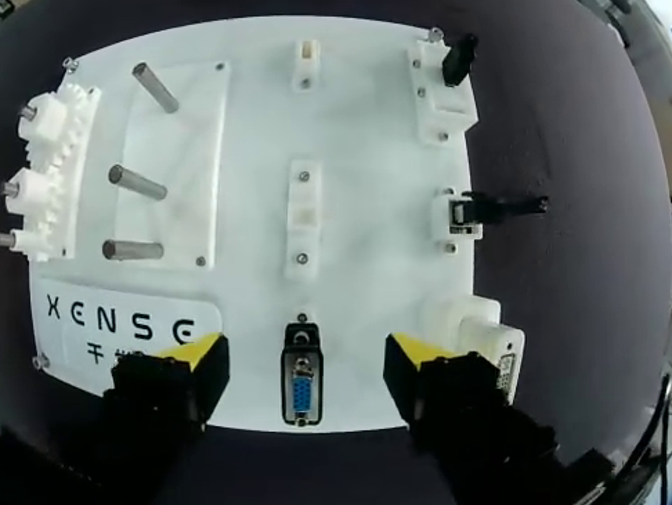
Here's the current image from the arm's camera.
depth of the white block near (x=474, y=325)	11 centimeters.
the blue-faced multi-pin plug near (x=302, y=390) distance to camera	10 centimeters.
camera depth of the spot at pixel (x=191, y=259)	13 centimeters.
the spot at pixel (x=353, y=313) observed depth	15 centimeters.
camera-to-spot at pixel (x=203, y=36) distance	14 centimeters.
